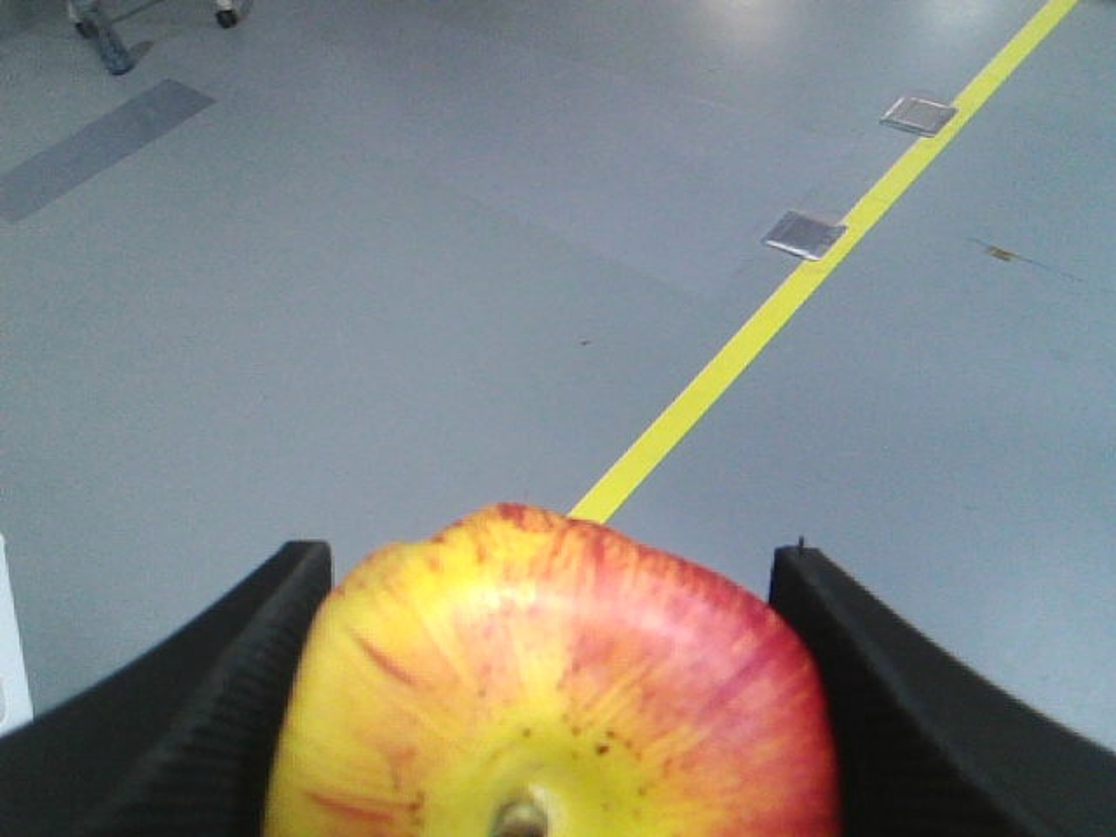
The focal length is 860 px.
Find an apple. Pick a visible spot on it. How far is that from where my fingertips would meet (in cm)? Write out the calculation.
Where the fingertips would meet: pixel (558, 603), depth ≈ 12.0 cm
Apple: pixel (525, 672), depth ≈ 9.6 cm
Forward = object depth - fingertip depth = 9.6 - 12.0 = -2.4 cm
Right of the fingertips ≈ -0.4 cm
Down from the fingertips ≈ 0.1 cm
Straight-line distance = √(forward² + right² + down²) = √((-2.4)² + (-0.4)² + 0.1²) = 2.4 cm
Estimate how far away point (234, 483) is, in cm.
144.0
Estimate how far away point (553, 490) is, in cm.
134.2
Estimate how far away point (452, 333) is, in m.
1.61
